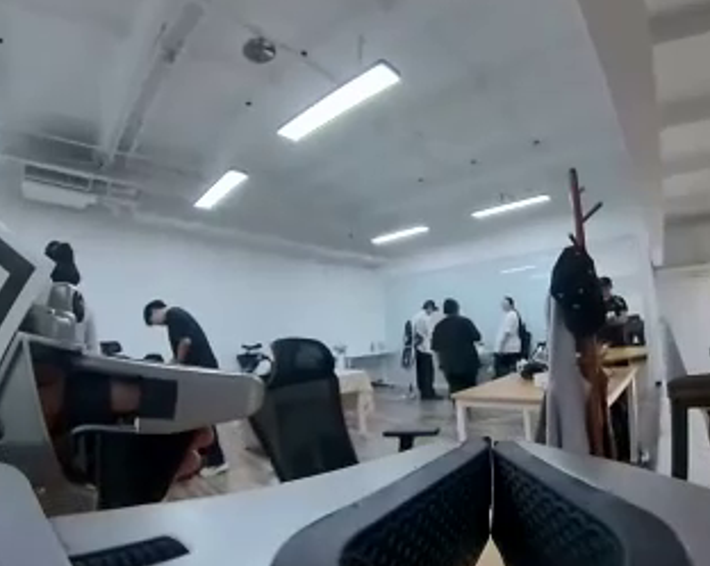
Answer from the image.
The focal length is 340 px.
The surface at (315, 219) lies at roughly 6.08 metres from the camera.
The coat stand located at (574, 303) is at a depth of 0.85 metres.
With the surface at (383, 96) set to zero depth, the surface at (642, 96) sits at -2.37 metres.
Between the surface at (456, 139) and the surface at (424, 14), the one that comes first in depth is the surface at (424, 14).
